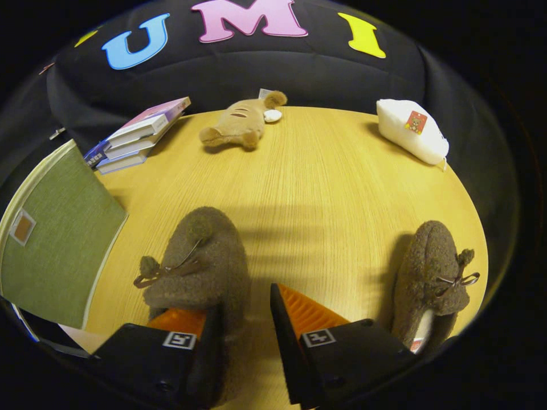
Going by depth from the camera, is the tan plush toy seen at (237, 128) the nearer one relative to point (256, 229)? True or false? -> False.
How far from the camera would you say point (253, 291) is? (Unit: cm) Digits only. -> 16.4
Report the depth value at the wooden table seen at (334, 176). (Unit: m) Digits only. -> 0.283
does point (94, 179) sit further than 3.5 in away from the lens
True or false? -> True.
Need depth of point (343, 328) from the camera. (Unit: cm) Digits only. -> 6.7
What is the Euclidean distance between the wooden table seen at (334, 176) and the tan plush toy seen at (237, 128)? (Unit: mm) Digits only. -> 198
